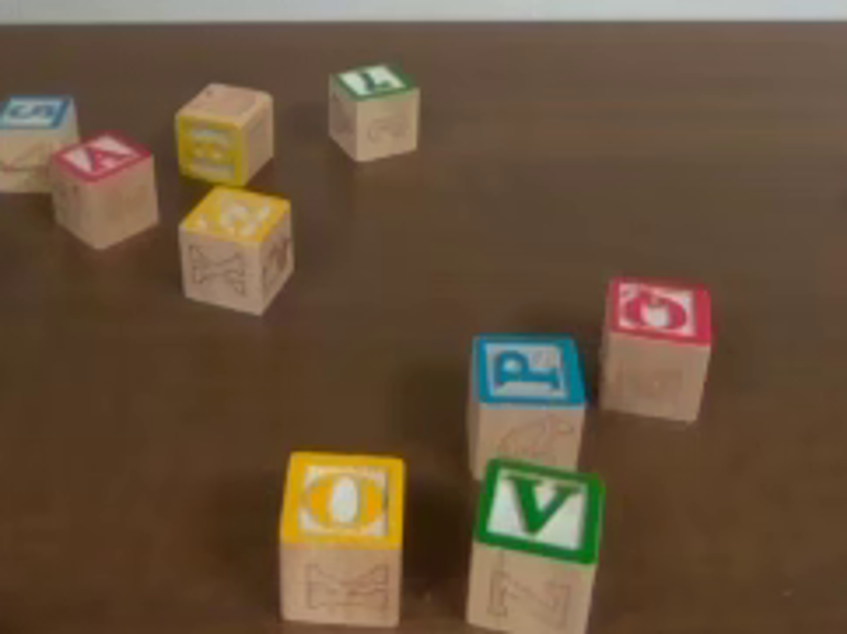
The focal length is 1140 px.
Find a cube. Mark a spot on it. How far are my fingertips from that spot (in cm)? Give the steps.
Where the fingertips would meet: at (308, 577), depth ~ 9.5 cm
Cube: at (344, 488), depth ~ 28.8 cm
Forward = object depth - fingertip depth = 28.8 - 9.5 = 19.3 cm
Right of the fingertips ~ 0.7 cm
Down from the fingertips ~ 4.6 cm
Straight-line distance = sqrt(forward**2 + right**2 + down**2) = sqrt(19.3**2 + 0.7**2 + 4.6**2) = 19.9 cm
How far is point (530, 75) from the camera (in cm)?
56.8
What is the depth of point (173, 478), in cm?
33.4
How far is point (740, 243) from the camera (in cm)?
43.6
